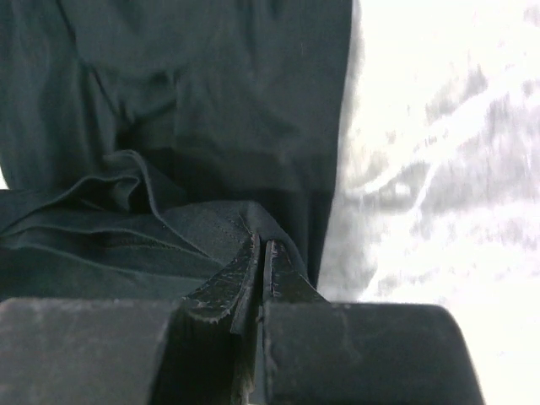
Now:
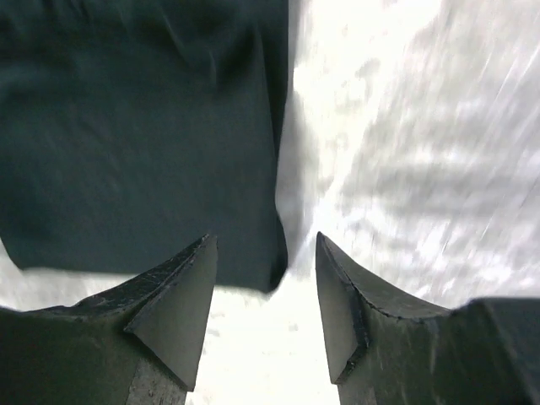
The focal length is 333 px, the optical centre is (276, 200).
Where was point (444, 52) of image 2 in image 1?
[485, 161]
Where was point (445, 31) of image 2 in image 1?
[487, 143]
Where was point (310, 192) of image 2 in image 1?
[353, 281]
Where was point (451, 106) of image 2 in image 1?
[491, 208]
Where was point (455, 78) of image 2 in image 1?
[495, 184]
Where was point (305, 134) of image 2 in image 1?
[349, 228]
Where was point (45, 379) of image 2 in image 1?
on the gripper
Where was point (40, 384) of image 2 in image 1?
on the gripper
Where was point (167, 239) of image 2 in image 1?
hidden
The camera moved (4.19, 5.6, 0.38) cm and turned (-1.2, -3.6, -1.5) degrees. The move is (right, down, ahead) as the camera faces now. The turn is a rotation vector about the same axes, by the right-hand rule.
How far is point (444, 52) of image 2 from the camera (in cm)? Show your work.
In image 1: (485, 161)
Lens distortion: small
Corrected for the turn = (485, 161) rotated by (1.2, 3.6, 1.5) degrees = (517, 158)
Disparity in y = 158 − 52 = 106 px
Pixels from centre = 158 − 200 = -42 px
Depth = (focal length × move down − pixels from centre × move ahead) ÷ disparity = (333 × 5.6 − (-42) × 0.38) ÷ 106 = (1864.8 − (-15.96)) ÷ 106 = 1880.76 ÷ 106 = 17.7 cm
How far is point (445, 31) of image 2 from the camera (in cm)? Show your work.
In image 1: (487, 143)
Lens distortion: small
Corrected for the turn = (487, 143) rotated by (1.2, 3.6, 1.5) degrees = (520, 139)
Disparity in y = 139 − 31 = 108 px
Pixels from centre = 139 − 200 = -61 px
Depth = (focal length × move down − pixels from centre × move ahead) ÷ disparity = (333 × 5.6 − (-61) × 0.38) ÷ 108 = (1864.8 − (-23.18)) ÷ 108 = 1887.98 ÷ 108 = 17.5 cm
